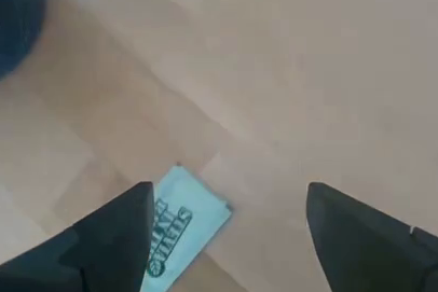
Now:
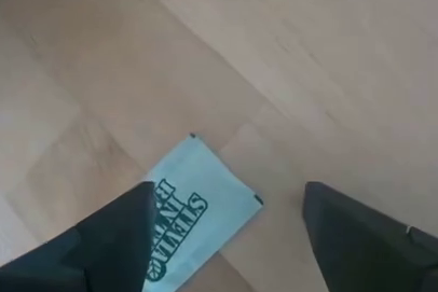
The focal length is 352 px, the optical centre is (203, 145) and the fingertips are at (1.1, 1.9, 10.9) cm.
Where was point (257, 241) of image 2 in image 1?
[230, 239]
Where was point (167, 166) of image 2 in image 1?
[161, 188]
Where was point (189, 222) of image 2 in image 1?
[179, 229]
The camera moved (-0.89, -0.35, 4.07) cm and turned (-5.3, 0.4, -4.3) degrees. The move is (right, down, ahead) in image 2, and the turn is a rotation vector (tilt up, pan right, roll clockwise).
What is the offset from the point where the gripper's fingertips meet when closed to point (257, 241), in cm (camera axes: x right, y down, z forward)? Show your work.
Match in image 1: (230, 239)
Lens distortion: small
Corrected for the turn = (230, 239) rotated by (5.3, -0.4, 4.3) degrees = (221, 206)
Parallax in x = 221 - 257 = -36 px
Pixels from centre = 221 - 203 = 18 px
Depth = (focal length * move right - pixels from centre * move ahead) / parallax = (352 * (-0.89) - 18 * 4.07) / (-36) = (-313.28 - 73.26) / (-36) = -386.54 / (-36) = 10.7 cm
Right of the camera = (x - centre x) * depth / focal length = (257 - 203) * 10.7 / 352 = 1.6 cm
Down from the camera = (y - centre y) * depth / focal length = (241 - 145) * 10.7 / 352 = 2.9 cm
From the fingertips = (right, down, depth) - fingertips = (1.6, 2.9, 10.7) - (1.1, 1.9, 10.9) = (0.5, 1.0, -0.2) cm
Between the fingers? yes
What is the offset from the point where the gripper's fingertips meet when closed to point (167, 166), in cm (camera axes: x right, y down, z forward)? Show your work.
Match in image 1: (161, 188)
Lens distortion: small
Corrected for the turn = (161, 188) rotated by (5.3, -0.4, 4.3) degrees = (157, 152)
Parallax in y = 152 - 166 = -14 px
Pixels from centre = 152 - 145 = 7 px
Depth = (focal length * move down - pixels from centre * move ahead) / parallax = (352 * (-0.35) - 7 * 4.07) / (-14) = (-123.2 - 28.49) / (-14) = -151.69 / (-14) = 10.8 cm
Right of the camera = (x - centre x) * depth / focal length = (167 - 203) * 10.8 / 352 = -1.1 cm
Down from the camera = (y - centre y) * depth / focal length = (166 - 145) * 10.8 / 352 = 0.6 cm
From the fingertips = (right, down, depth) - fingertips = (-1.1, 0.6, 10.8) - (1.1, 1.9, 10.9) = (-2.2, -1.3, -0.1) cm
Between the fingers? maybe
